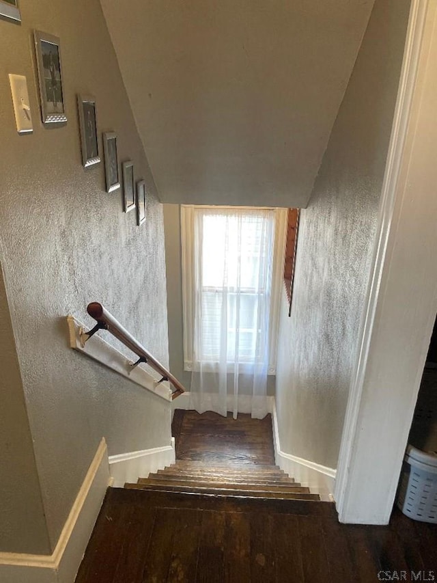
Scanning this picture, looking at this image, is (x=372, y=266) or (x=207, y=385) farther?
(x=207, y=385)

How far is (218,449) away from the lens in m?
4.36

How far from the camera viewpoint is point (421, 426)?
174cm

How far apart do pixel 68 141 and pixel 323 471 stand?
69.5 inches

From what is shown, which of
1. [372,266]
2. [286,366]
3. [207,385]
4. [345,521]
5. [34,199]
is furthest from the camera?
[207,385]

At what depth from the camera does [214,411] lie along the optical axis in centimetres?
496

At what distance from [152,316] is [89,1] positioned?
67.8 inches

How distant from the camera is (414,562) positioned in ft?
4.97

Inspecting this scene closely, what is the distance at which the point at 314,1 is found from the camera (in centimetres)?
145

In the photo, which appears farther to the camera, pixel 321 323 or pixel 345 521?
pixel 321 323

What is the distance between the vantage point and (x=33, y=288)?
1.08 metres

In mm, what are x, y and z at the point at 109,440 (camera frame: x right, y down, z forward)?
(-463, 632, 1811)

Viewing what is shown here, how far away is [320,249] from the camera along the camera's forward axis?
2383mm

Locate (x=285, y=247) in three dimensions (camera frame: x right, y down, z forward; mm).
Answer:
(652, -434, 4172)

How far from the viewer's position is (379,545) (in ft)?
5.18

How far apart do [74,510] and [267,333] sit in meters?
3.29

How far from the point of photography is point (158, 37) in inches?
63.6

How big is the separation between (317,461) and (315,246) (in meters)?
1.22

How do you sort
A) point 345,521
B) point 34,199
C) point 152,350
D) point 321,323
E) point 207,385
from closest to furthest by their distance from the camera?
point 34,199, point 345,521, point 321,323, point 152,350, point 207,385

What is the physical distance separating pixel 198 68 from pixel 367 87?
2.23 feet

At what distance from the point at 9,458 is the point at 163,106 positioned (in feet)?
5.05

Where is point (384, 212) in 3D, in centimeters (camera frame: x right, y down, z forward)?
(49, -23, 126)

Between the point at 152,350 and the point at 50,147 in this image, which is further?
the point at 152,350
